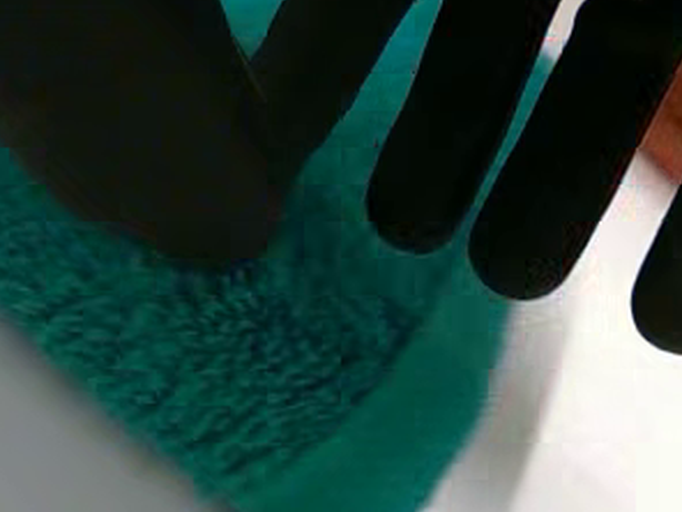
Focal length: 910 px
the surface at column 141, row 437 distance from viewpoint ... 130 mm
the surface at column 8, row 407 distance from the surface at column 586, row 79 ... 90 mm
measured distance the surface at column 141, row 437 to the surface at column 259, row 483 ... 18 mm
d(the surface at column 148, row 494, the surface at column 157, row 386) ... 16 mm
